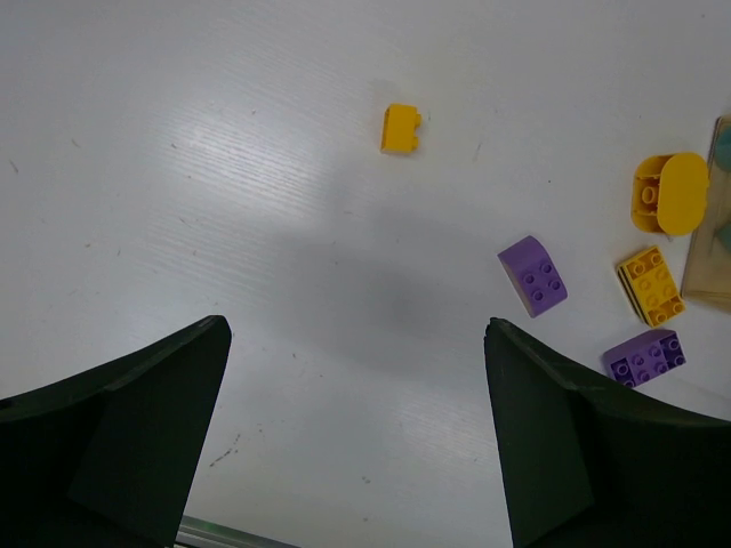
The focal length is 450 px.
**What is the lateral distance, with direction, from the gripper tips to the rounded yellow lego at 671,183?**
23.5 centimeters to the right

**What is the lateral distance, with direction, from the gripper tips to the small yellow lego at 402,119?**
3.0 centimeters to the right

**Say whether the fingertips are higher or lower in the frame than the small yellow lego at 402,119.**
lower

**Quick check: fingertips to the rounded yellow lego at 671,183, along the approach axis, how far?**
approx. 18.9 centimeters

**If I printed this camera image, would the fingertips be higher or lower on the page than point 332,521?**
higher

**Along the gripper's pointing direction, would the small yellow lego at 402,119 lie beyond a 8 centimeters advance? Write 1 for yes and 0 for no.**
1

